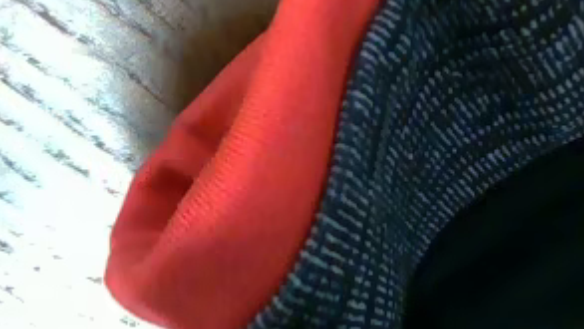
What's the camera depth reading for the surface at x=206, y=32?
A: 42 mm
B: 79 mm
B
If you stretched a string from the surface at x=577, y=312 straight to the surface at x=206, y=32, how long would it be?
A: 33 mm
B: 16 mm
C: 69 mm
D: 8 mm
C
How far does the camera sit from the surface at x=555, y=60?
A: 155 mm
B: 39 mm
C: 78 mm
C
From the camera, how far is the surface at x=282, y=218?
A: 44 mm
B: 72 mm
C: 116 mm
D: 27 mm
B
